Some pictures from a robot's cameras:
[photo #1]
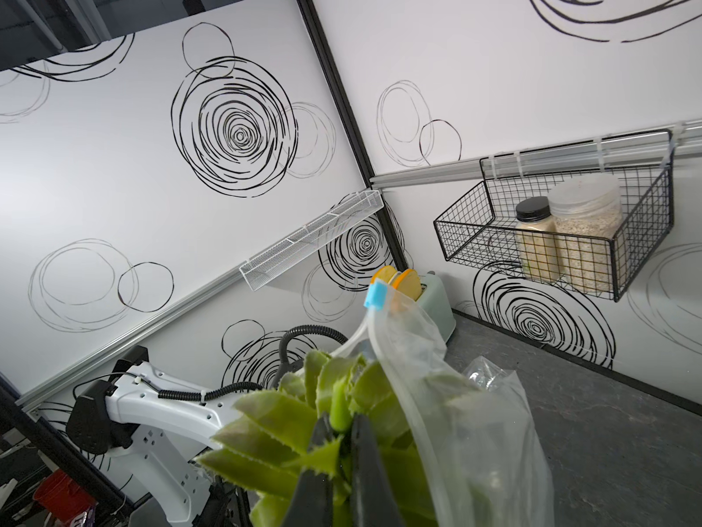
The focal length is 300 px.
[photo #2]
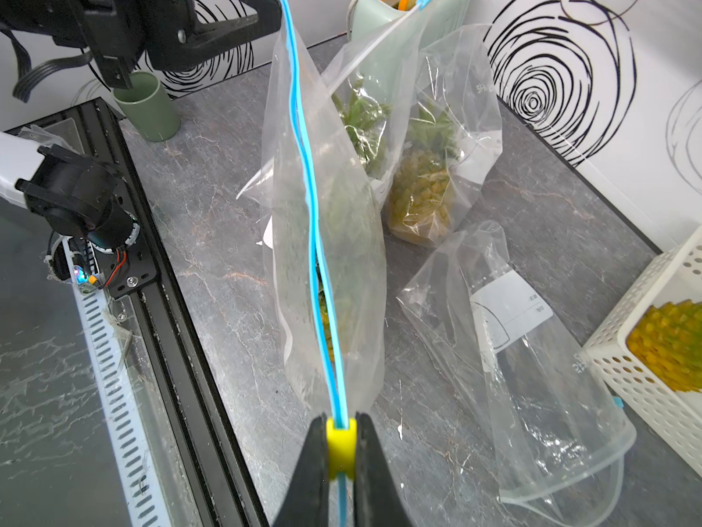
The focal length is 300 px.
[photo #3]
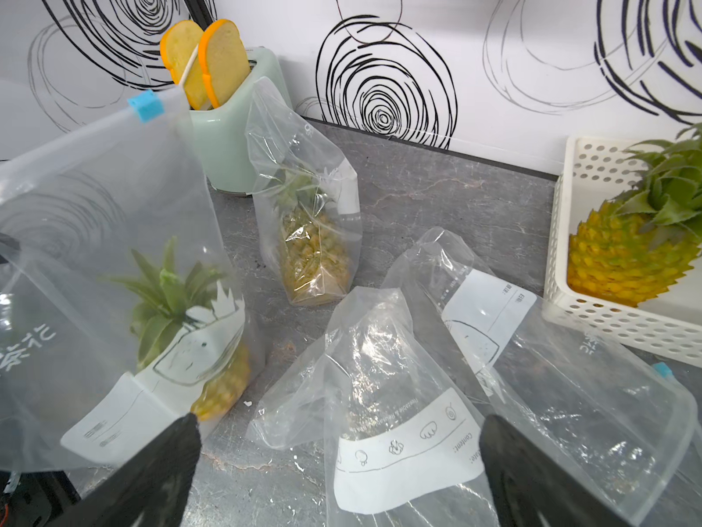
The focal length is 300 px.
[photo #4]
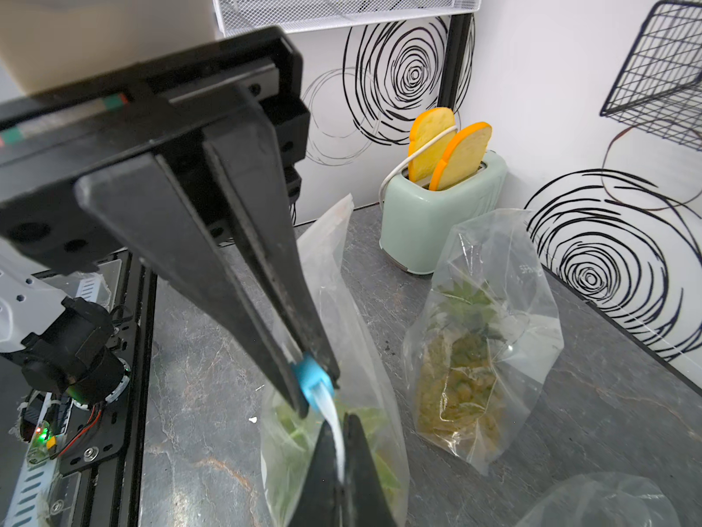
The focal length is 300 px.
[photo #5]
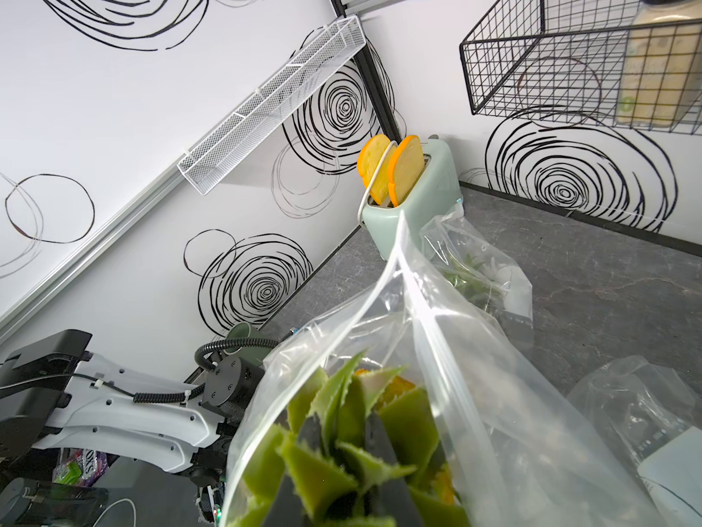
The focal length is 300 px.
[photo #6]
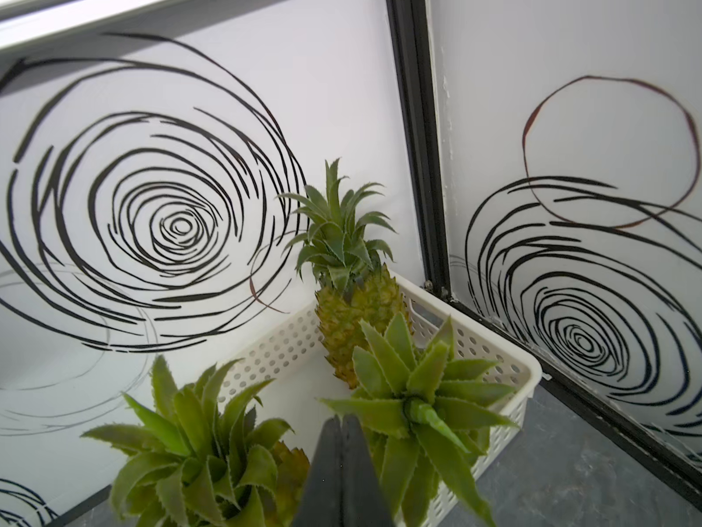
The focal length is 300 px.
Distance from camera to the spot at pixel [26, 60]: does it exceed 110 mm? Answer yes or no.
Yes.
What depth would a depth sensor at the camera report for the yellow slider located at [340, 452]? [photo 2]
81 mm.
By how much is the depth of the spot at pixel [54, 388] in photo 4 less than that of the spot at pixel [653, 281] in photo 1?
158 mm.
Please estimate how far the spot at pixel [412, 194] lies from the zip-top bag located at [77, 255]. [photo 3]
461 mm.
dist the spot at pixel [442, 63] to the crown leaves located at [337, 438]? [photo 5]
682 mm.
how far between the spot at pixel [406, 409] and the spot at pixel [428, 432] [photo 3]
20 mm.
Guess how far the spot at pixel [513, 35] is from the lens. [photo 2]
586 mm.
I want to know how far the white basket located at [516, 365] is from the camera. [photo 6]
269 mm.
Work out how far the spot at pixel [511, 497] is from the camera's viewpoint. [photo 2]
372 mm.
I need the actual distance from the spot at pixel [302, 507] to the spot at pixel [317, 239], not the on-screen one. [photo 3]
280 mm.
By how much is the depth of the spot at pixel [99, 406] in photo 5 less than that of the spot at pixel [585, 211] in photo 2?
238 mm.
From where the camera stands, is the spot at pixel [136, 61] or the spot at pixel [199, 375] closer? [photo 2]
The spot at pixel [136, 61].
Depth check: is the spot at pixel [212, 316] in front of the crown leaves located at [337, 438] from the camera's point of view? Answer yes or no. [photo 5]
No.
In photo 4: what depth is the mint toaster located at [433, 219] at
469 mm.
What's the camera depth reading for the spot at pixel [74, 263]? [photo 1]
636 mm.
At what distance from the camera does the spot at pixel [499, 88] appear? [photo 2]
658 mm.
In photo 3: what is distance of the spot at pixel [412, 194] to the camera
527 mm.
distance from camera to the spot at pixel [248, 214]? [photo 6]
344 mm.
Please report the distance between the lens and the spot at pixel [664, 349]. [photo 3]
330 mm.
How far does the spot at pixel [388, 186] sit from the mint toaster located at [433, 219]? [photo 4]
97 mm.
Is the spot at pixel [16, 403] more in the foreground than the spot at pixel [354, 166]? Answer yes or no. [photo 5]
Yes.
